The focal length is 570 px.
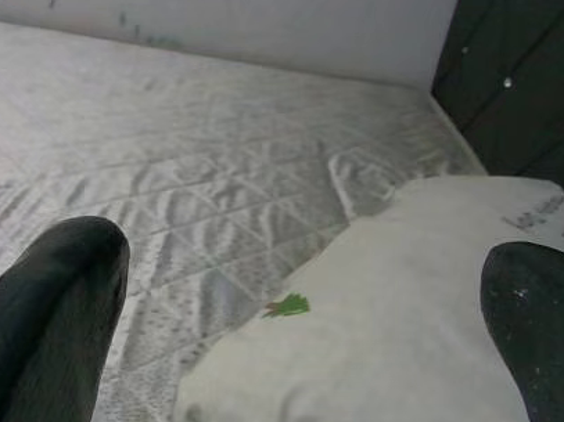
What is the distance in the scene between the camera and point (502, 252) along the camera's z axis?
0.101 m

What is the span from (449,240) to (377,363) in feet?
0.599

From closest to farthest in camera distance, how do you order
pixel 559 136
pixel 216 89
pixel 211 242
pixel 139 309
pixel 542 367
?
pixel 542 367 < pixel 139 309 < pixel 211 242 < pixel 559 136 < pixel 216 89

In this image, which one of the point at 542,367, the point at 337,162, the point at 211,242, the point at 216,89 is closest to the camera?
the point at 542,367

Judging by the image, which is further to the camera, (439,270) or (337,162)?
(337,162)

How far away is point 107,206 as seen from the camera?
78.2cm

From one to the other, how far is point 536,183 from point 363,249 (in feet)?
1.032

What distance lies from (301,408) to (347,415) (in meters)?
0.033

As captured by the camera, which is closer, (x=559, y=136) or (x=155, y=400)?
(x=155, y=400)

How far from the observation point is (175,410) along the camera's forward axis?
46.7cm

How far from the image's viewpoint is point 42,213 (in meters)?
0.742

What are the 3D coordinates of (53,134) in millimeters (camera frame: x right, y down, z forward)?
(-386, -128, 950)

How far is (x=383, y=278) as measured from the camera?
1.620 feet

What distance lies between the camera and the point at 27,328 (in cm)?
6.6

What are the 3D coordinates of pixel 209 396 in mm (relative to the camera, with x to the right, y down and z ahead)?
(-57, 146, 441)

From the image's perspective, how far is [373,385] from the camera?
0.402m

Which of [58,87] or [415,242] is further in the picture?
[58,87]

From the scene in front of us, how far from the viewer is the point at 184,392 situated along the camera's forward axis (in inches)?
18.26

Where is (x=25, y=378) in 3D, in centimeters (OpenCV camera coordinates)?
(-2.9, 1.9, 6.2)

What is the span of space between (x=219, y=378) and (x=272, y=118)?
2.640 feet

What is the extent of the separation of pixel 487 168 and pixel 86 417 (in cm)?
112.9

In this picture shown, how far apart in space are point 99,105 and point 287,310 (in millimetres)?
758

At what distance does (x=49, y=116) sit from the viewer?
1.008m
